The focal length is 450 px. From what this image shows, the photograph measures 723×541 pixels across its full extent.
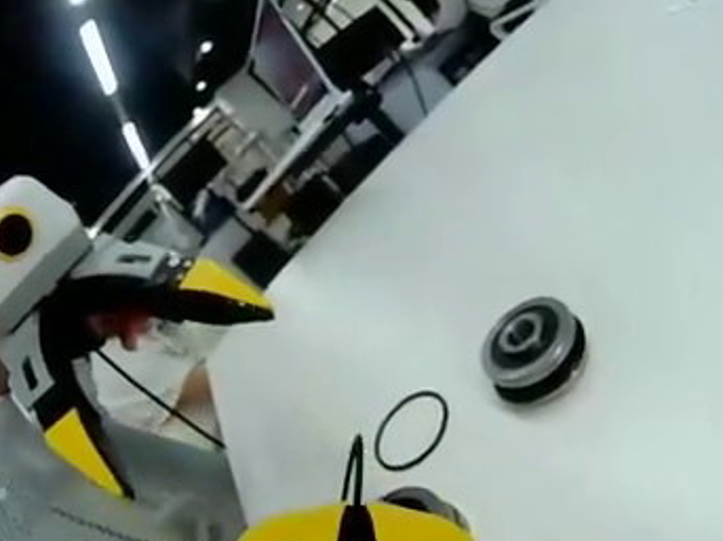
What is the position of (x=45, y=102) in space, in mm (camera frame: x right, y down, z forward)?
(-2286, -1249, 2468)

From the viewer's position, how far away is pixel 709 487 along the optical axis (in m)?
0.084

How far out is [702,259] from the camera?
0.139 m

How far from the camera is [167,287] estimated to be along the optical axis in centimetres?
19.8

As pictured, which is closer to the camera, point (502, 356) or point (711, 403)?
point (711, 403)

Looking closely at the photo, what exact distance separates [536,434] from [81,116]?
154.62 inches

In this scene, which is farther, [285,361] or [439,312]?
[285,361]

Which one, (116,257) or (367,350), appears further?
(367,350)

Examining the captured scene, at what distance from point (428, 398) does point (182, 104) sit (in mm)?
4743

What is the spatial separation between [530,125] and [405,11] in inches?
141.08

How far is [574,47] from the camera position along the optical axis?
448 mm

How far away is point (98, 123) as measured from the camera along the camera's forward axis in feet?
10.704

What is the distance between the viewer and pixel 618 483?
10.9 cm

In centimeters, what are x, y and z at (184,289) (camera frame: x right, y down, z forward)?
(-8.2, 0.9, 19.6)

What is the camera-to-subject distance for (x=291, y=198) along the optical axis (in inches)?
128.77

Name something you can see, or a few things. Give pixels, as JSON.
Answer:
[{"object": "thin black ring", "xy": [355, 474]}, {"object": "loose ring", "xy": [384, 438]}]

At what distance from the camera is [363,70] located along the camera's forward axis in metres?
2.306

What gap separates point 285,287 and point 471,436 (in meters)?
0.417
